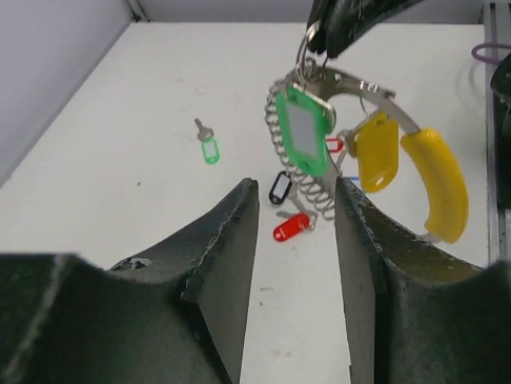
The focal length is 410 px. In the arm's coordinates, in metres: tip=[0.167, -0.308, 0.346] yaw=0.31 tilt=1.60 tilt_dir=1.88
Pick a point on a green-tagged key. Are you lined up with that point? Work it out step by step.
Green-tagged key: at (306, 130)
Going straight down, the gripper lands at: (361, 380)
Error right in the picture ~ 0.003 m
Error up in the picture ~ 0.025 m
Picture right, in the arm's axes = (cos(yaw), sin(yaw)) = (cos(0.31), sin(0.31)) = (0.952, 0.305)
Picture up, in the arm's axes = (-sin(yaw), cos(yaw)) = (-0.305, 0.952)
Move = error right * picture right + error up * picture up = 0.003 * (0.952, 0.305) + 0.025 * (-0.305, 0.952) = (-0.005, 0.025) m
Target = tip + move = (0.167, -0.308) + (-0.005, 0.025) = (0.162, -0.283) m
Distance to move = sqrt((-0.005)**2 + 0.025**2) = 0.025 m
Lined up (within 0.02 m)? 0.025 >= 0.02, so no
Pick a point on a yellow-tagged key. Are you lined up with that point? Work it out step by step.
Yellow-tagged key: at (375, 154)
Going straight down, the gripper lands at: (361, 380)
Error right in the picture ~ 0.030 m
Error up in the picture ~ 0.027 m
Picture right, in the arm's axes = (cos(yaw), sin(yaw)) = (cos(0.31), sin(0.31)) = (0.952, 0.305)
Picture up, in the arm's axes = (-sin(yaw), cos(yaw)) = (-0.305, 0.952)
Move = error right * picture right + error up * picture up = 0.030 * (0.952, 0.305) + 0.027 * (-0.305, 0.952) = (0.020, 0.035) m
Target = tip + move = (0.167, -0.308) + (0.020, 0.035) = (0.187, -0.273) m
Distance to move = sqrt(0.020**2 + 0.035**2) = 0.040 m
Lined up (within 0.02 m)? 0.040 >= 0.02, so no
